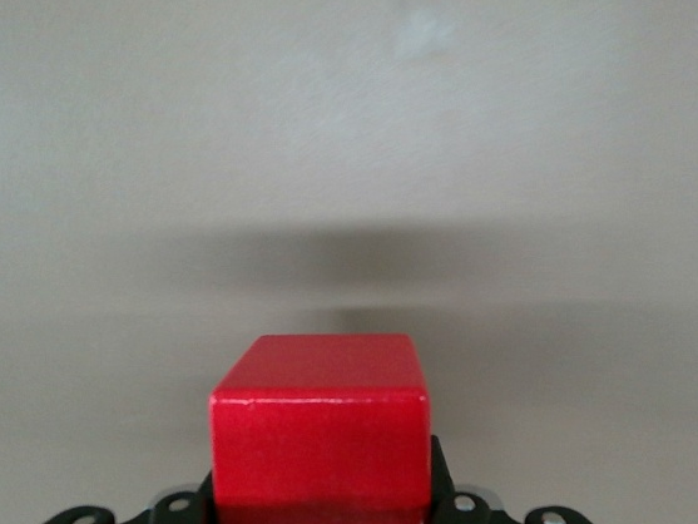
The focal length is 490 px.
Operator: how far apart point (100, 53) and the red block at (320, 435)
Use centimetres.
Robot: About 20.8 centimetres, straight-line.
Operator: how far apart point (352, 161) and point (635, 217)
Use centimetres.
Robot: About 13.6 centimetres, straight-line.
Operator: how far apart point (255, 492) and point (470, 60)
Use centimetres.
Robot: About 19.4 centimetres, straight-line.
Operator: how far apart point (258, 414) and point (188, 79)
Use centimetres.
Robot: About 17.5 centimetres, straight-line.
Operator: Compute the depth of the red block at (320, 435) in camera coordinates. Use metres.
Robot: 0.107 metres, roughly.
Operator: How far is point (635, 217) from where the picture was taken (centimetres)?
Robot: Roughly 22.5 centimetres from the viewpoint.
